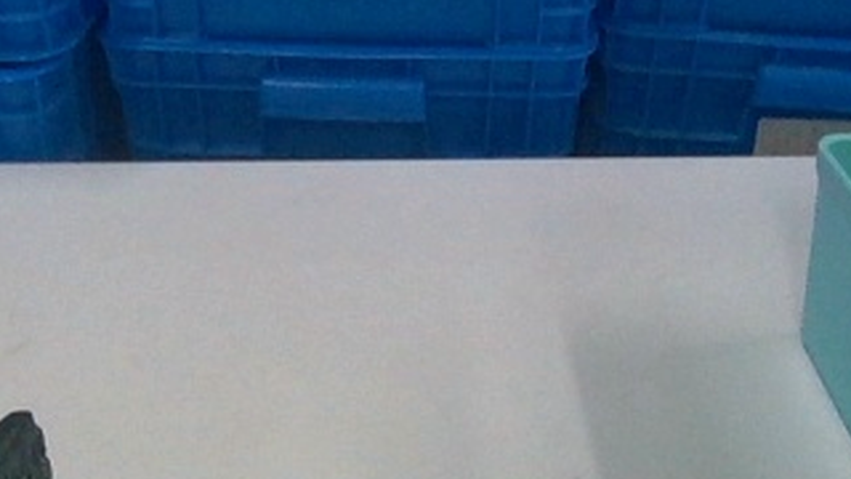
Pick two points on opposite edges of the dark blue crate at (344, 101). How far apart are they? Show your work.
Real span ≈ 29.4 cm
Edges: (122, 99), (577, 104)
Apparent span = sqrt((577 - 122)^2 + (104 - 99)^2) = 455 px
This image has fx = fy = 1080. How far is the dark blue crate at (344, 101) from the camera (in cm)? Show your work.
Depth = focal length * real span / apparent span = 1080 * 29.4 / 455 = 69.8 cm
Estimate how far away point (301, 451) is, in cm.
44.3
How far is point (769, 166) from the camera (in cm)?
64.9
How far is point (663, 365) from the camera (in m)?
0.488
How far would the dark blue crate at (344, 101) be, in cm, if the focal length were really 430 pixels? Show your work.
Depth = focal length * real span / apparent span = 430 * 29.4 / 455 = 27.8 cm
